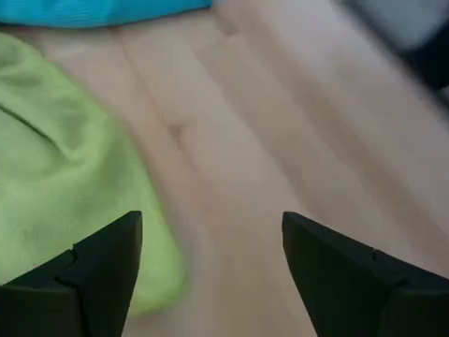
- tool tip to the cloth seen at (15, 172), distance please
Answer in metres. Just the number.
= 0.115
